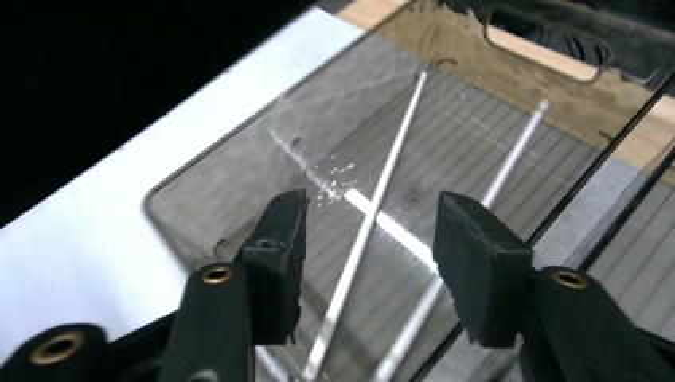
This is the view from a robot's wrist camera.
Input: Which is at a greater distance from the camera, the bin at (198, 167) or the sticks at (386, 177)?
Output: sticks
Input: what depth is the spot at (444, 80) at
Report lengths in millimeters.
Output: 288
Input: Distance from the spot at (444, 80) to the sticks at (386, 177), in millimeters?
Output: 106
Input: the spot at (390, 355) further than 400 millimetres from cam
(yes/no)
Output: No
Input: Tell me the distance from the viewpoint to the spot at (156, 307). Report lengths in millimeters.
Output: 236
Input: Quick one: depth of the spot at (147, 142), in millimeters?
Output: 319
Input: what depth is the spot at (382, 263) at
Report lengths in millimeters.
Output: 222
Input: So how far away from us is the spot at (214, 239) in this picture, in millimeters?
Output: 242
